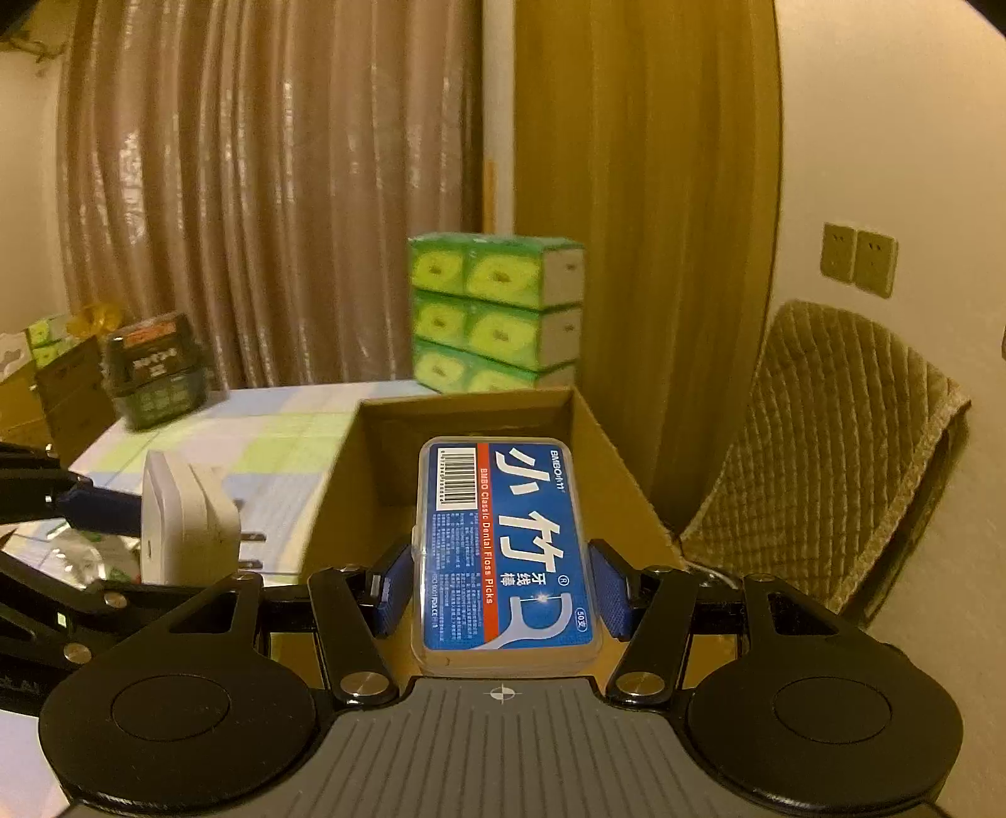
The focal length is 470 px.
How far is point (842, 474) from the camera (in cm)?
53.1
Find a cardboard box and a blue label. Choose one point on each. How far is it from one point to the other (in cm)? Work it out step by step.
Cardboard box: at (385, 521), depth ≈ 47.0 cm
Blue label: at (504, 581), depth ≈ 12.0 cm
Gap in the image plane ≈ 12.9 cm
Depth gap = 47.0 - 12.0 = 35.0 cm
Total distance = sqrt(gap in the image plane^2 + depth gap^2) = sqrt(12.9^2 + 35.0^2) = 37.3 cm
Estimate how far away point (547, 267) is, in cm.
53.9
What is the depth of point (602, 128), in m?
0.620
